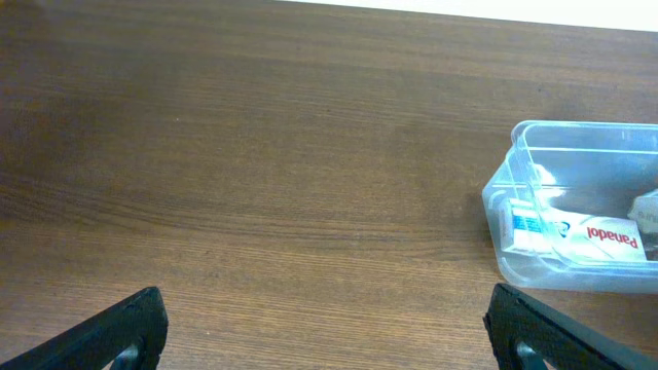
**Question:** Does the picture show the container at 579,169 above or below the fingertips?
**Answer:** In the picture, the container at 579,169 is above the fingertips.

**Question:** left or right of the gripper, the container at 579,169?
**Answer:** From what I can see, right.

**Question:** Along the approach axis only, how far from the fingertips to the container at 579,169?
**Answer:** 0.253 meters along the approach axis.

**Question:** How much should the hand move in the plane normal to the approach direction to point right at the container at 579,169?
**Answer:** Shift 0.264 meters to the right and 0.066 meters down.

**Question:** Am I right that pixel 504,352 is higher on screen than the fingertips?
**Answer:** No.

